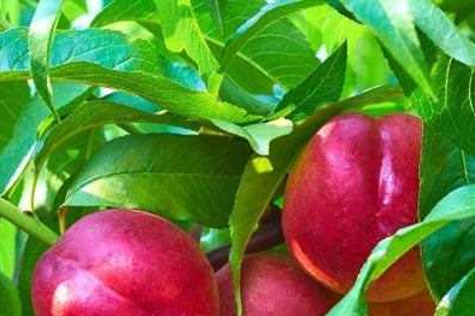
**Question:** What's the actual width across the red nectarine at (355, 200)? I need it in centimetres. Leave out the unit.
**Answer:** 6.3

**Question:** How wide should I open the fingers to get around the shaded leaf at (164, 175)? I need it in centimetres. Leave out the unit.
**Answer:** 3.1

